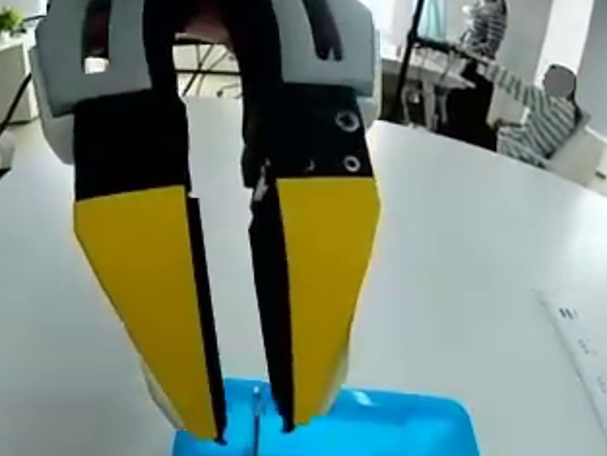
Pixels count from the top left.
Prompt: how far away is the spot at pixel 61,204 from the camera in this shot
Response: 34.1 cm

Prompt: Please estimate how far the spot at pixel 528,270 lies from the spot at pixel 61,204.
Response: 46.7 cm

Prompt: Checking: how far is the spot at pixel 305,371 from my camera right now?
Response: 7.3 cm

Prompt: Assess if the spot at pixel 419,406 is at a larger distance from the camera than the spot at pixel 528,270. (yes/no)
Response: No

Prompt: How far off is the spot at pixel 441,107 from whoever took this picture?
Response: 222.3 cm

Prompt: Between the spot at pixel 421,72 and the spot at pixel 276,418, which is at greater depth?
Response: The spot at pixel 421,72

Prompt: What's the length of the vector from the spot at pixel 421,72 to the spot at pixel 305,371?
Response: 214.4 cm

Prompt: What is the distance between the spot at pixel 276,418 and the spot at pixel 441,107, measured point to point?
Response: 235.9 cm

